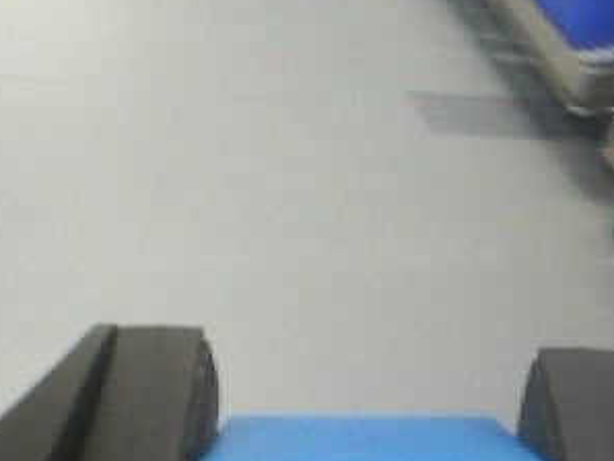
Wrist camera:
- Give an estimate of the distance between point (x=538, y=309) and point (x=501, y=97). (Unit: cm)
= 51
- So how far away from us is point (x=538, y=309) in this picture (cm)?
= 163
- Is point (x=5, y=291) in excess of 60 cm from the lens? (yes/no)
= yes
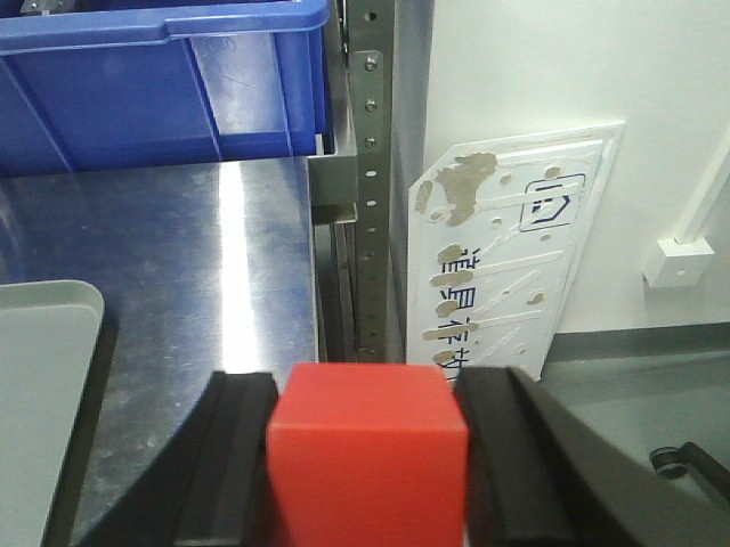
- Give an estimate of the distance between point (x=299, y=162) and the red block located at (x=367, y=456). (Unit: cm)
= 43
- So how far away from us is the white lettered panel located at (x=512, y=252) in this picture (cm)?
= 92
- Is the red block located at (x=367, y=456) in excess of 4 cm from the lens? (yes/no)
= yes
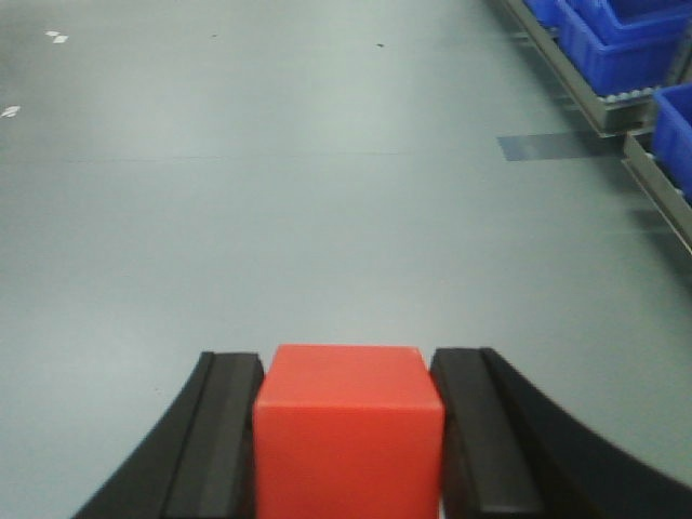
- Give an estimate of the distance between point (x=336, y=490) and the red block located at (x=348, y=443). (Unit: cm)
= 1
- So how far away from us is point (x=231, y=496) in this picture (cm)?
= 8
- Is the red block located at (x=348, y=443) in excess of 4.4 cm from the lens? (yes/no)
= yes
